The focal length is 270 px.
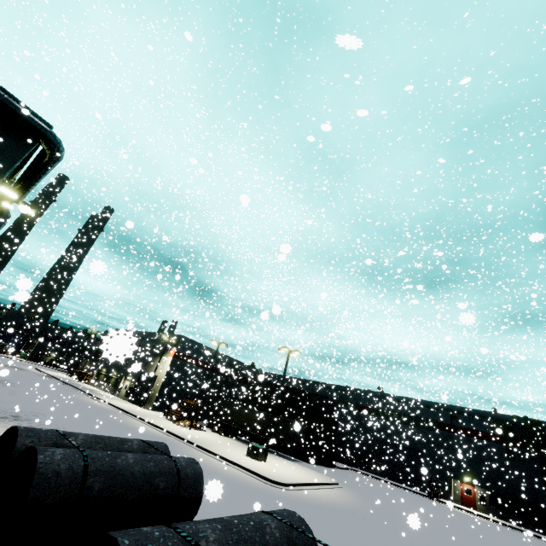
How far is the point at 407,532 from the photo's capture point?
53.1 ft

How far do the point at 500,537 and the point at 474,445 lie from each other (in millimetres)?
13254

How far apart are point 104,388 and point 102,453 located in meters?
55.2

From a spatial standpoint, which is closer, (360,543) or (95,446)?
(95,446)

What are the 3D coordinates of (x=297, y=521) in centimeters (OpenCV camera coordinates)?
(27, 278, 306)

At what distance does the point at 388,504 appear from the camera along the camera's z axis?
74.0 feet

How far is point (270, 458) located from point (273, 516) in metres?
28.4

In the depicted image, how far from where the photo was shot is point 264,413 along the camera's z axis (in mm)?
35406

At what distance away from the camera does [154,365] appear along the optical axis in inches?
1689

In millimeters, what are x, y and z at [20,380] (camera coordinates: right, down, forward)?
(-30733, 13052, 33281)

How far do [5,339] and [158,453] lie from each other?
96.6m

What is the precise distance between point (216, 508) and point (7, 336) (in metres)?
90.7

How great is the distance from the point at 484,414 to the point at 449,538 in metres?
23.5

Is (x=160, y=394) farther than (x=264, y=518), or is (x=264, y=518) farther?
(x=160, y=394)

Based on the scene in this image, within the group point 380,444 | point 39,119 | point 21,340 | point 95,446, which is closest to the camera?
point 95,446

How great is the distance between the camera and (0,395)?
21.6m

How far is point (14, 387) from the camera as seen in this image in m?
26.7

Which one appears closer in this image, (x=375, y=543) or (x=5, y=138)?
(x=375, y=543)

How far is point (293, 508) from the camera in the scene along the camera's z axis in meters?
14.7

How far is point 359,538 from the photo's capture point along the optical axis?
42.6 ft

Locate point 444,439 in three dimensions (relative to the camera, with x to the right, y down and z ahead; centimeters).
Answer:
(2253, 2186, 3578)

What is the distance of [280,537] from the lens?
266 cm

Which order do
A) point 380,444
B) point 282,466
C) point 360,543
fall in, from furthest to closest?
point 380,444
point 282,466
point 360,543
